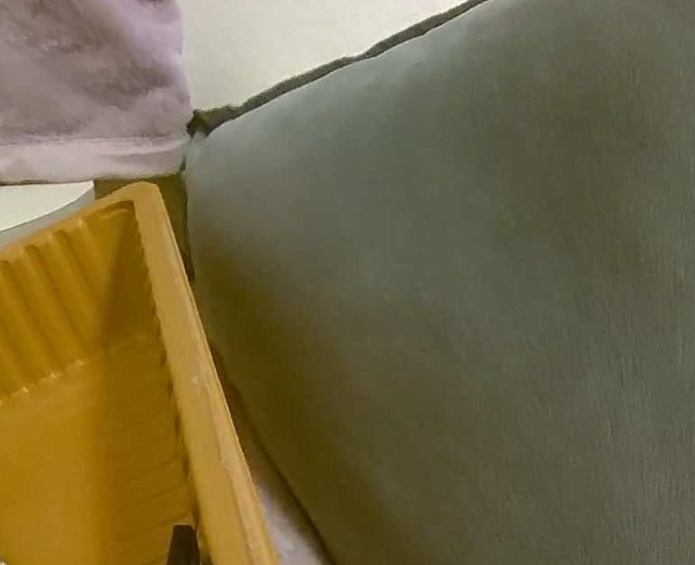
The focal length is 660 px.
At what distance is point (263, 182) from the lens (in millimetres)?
283

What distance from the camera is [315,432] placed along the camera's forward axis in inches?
9.63

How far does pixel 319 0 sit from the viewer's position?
16.97 inches

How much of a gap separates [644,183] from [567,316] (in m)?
0.042

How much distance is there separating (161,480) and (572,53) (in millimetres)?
190

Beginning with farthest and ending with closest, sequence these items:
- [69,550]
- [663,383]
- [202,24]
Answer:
[202,24], [69,550], [663,383]

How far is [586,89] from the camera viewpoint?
7.11 inches

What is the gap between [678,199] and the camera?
160 mm

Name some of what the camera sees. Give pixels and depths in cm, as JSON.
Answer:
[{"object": "grey cushion", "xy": [576, 264], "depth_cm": 17.7}, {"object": "orange tray", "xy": [1, 380], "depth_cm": 26.3}]

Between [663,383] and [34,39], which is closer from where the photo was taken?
[663,383]

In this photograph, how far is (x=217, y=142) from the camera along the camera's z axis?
347 millimetres

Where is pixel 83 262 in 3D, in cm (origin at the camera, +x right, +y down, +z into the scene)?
(-10.8, -1.0, 26.0)

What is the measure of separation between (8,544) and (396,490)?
13.6cm

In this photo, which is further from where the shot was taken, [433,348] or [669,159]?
[433,348]

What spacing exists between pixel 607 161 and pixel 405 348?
86mm

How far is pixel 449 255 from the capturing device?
20.6 centimetres

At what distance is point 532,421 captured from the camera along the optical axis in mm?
182

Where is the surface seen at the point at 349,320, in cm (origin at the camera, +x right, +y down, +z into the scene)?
(0.1, 1.3, 23.0)
